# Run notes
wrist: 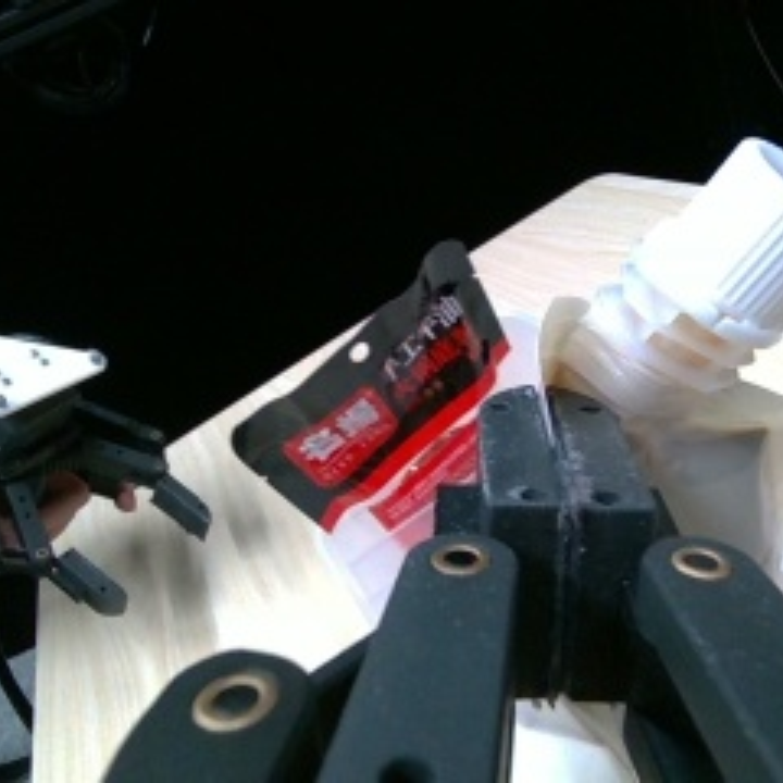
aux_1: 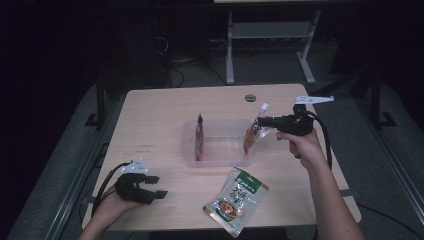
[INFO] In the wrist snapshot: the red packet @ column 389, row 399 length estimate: 11.2 centimetres
